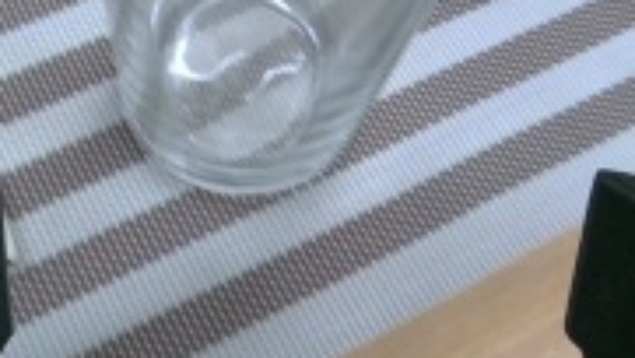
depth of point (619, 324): 9.6 cm
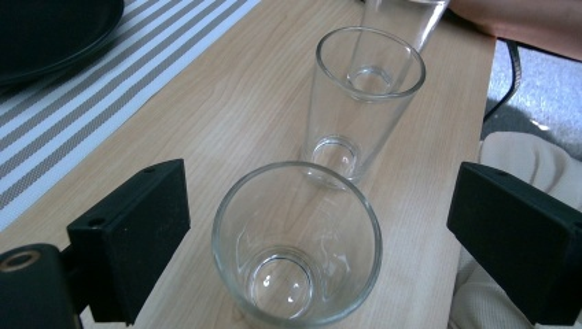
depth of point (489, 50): 37.7 cm
